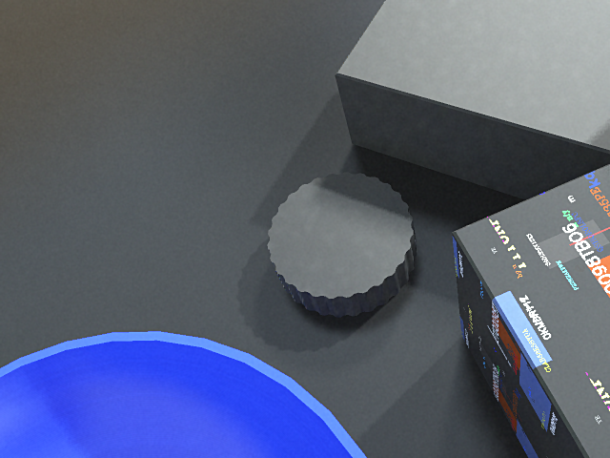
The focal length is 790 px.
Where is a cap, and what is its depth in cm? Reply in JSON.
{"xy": [343, 244], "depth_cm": 28.5}
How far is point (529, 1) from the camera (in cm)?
29.1
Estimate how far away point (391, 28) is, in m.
0.298
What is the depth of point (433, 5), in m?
0.300
